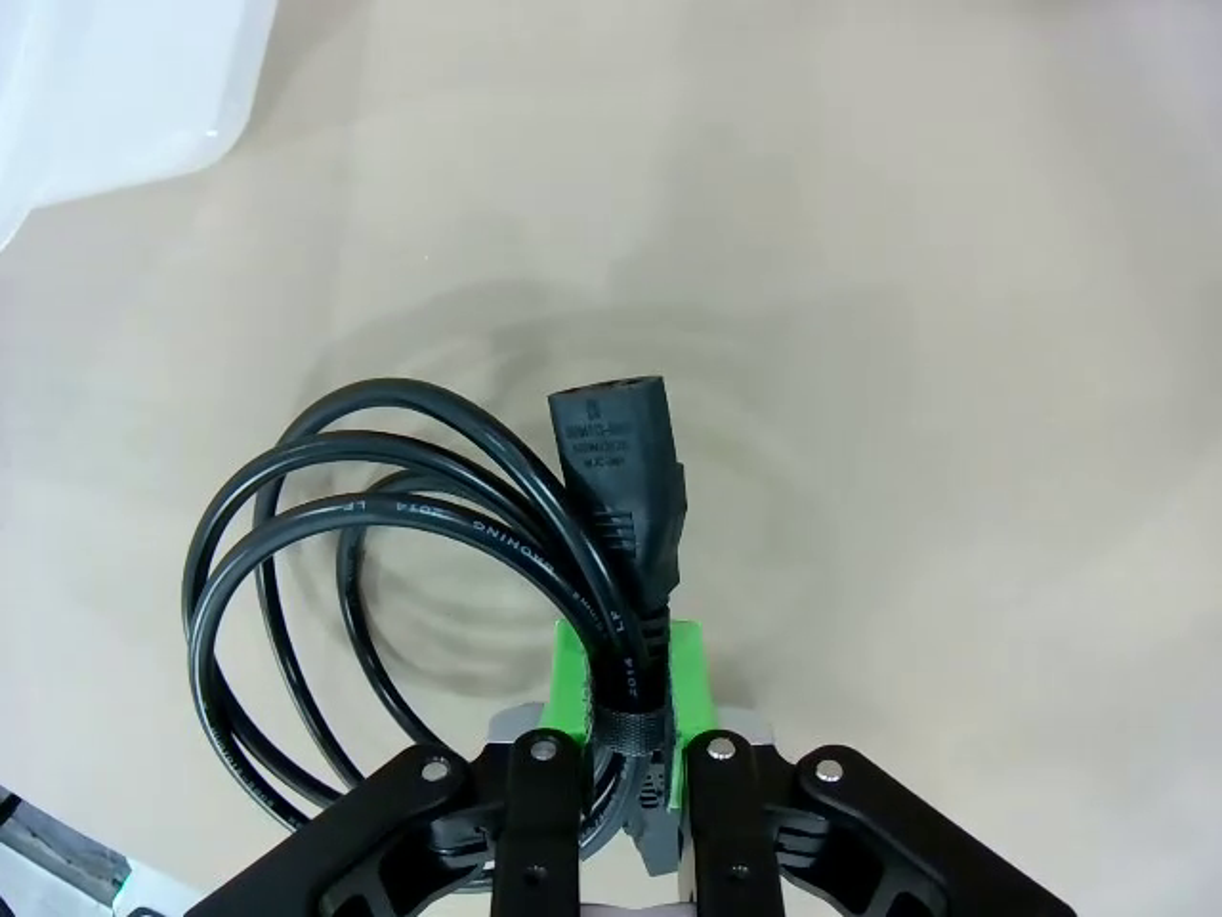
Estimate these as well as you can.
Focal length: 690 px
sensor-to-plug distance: 5.0 inches
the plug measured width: 0.7 inches
